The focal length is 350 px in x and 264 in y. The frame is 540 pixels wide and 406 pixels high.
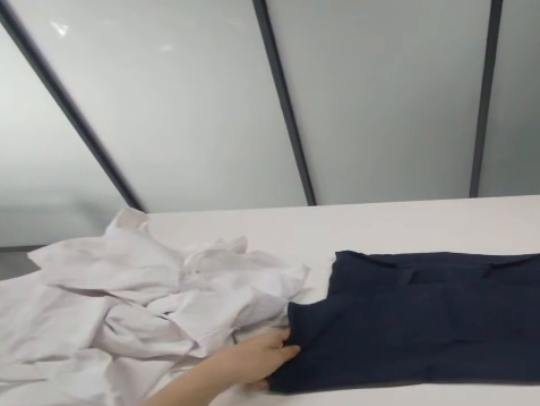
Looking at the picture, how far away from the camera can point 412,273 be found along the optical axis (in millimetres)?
570

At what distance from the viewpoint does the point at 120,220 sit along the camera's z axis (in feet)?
2.142

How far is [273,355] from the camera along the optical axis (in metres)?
0.387

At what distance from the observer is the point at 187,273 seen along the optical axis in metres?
0.561

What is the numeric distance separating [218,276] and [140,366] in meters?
0.177

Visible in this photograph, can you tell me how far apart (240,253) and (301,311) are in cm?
19.4

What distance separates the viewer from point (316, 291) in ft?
1.957

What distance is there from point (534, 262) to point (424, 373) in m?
0.369

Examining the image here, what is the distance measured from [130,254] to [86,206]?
2.147 meters

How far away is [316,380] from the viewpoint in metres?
0.391

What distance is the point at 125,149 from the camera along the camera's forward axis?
2519 millimetres

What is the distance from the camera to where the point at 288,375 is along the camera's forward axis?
414 mm

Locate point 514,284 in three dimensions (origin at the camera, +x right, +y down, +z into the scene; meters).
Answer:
(0.385, 0.164, 0.470)

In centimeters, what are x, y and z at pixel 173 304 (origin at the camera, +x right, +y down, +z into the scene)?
(-11.3, 16.5, 47.8)

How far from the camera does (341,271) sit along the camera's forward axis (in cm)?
63.8

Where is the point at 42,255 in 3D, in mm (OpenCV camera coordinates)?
(-296, 109, 632)

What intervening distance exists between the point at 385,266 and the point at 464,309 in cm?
20.4
